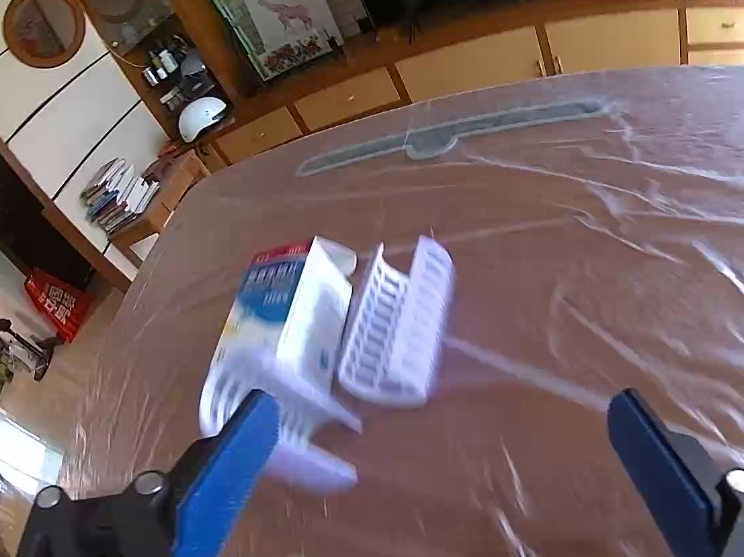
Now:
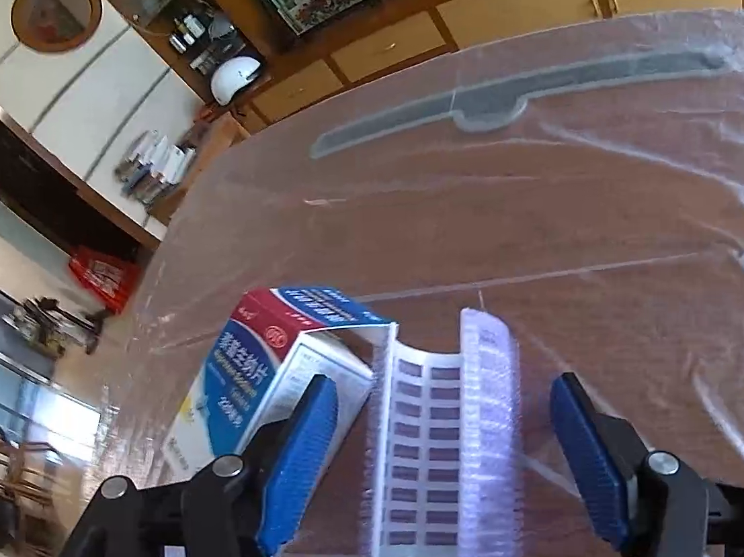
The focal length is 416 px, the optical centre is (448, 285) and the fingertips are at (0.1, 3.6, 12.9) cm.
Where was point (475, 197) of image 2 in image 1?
[410, 200]
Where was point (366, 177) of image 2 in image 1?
[339, 189]
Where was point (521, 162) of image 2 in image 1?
[449, 176]
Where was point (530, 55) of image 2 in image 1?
[462, 108]
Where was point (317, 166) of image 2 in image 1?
[300, 182]
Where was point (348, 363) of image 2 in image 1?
[337, 282]
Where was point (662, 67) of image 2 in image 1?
[553, 114]
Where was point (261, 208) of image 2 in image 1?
[246, 214]
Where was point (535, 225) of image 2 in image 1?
[451, 212]
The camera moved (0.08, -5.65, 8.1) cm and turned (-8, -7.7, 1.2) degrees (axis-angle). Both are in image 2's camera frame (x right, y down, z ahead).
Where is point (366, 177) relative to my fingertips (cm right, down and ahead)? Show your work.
Same point in image 1: (339, 189)
Lens distortion: small
Without the rotation = (339, 189) rotated by (8, 7.7, -1.2) degrees = (391, 131)
Shift in y = 131 - 177 = -46 px
Pixels from centre = 131 - 285 = -154 px
Depth = (focal length · move down - pixels from centre · move ahead) / shift = (416 · (-5.65) - (-154) · 8.1) / (-46) = (-2350.4 - (-1247.4)) / (-46) = -1103 / (-46) = 24.0 cm
Right of the camera ≈ -4.9 cm
Down from the camera ≈ -6.5 cm
From the fingertips = (right, down, depth) - fingertips = (-4.9, -6.5, 24.0) - (0.1, 3.6, 12.9) = (-5.0, -10.1, 11.1) cm
Would the fingertips close on that exact spot? no
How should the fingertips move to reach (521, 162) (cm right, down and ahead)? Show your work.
Same point in image 1: (449, 176)
Lens distortion: small
Without the rotation = (449, 176) rotated by (8, 7.7, -1.2) degrees = (504, 109)
Shift in y = 109 - 162 = -53 px
Pixels from centre = 109 - 285 = -176 px
Depth = (focal length · move down - pixels from centre · move ahead) / shift = (416 · (-5.65) - (-176) · 8.1) / (-53) = (-2350.4 - (-1425.6)) / (-53) = -924.8 / (-53) = 17.4 cm
Right of the camera ≈ 3.2 cm
Down from the camera ≈ -5.4 cm
From the fingertips = (right, down, depth) - fingertips = (3.2, -5.4, 17.4) - (0.1, 3.6, 12.9) = (3.1, -9.0, 4.5) cm
Would the fingertips close on that exact spot? no
